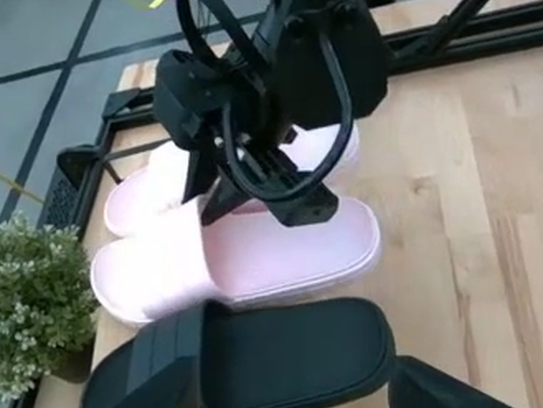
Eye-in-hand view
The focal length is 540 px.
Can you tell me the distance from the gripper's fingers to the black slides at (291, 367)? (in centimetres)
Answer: 27.0cm
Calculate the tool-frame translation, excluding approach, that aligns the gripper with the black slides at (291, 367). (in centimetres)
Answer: 2.1cm right and 13.0cm down
